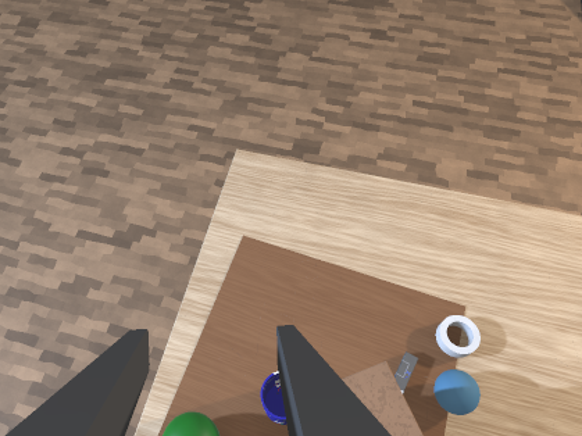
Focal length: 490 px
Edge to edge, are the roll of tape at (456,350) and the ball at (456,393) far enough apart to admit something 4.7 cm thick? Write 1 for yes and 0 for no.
0
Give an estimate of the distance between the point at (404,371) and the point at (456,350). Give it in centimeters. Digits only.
6.9
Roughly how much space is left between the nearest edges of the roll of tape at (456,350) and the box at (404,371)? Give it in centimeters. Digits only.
3.6
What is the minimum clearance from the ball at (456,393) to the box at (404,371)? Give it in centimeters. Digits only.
2.7
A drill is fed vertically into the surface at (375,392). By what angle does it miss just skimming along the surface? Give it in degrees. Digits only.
90
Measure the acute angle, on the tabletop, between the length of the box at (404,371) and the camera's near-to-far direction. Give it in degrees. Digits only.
28
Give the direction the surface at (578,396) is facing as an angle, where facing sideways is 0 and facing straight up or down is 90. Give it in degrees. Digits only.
90
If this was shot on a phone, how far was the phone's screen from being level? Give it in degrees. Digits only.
28
